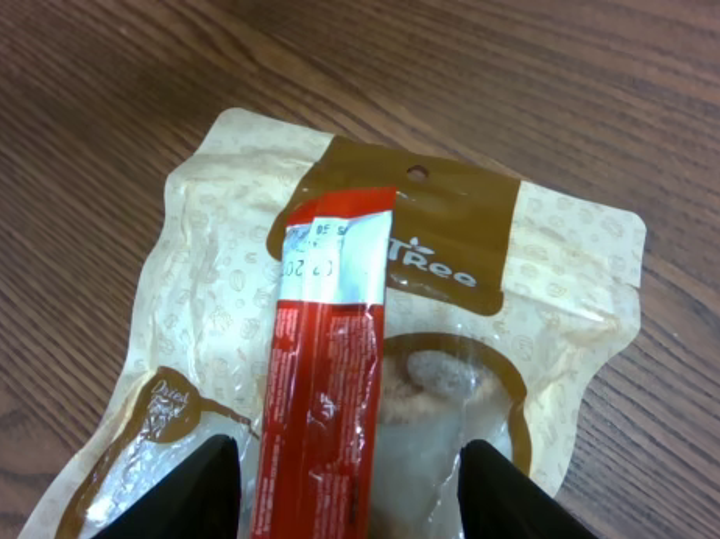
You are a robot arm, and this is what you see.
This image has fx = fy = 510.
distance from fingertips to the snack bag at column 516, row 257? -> 9.0 centimeters.
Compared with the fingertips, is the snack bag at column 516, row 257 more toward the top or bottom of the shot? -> Top.
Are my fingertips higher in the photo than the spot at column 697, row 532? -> Yes.
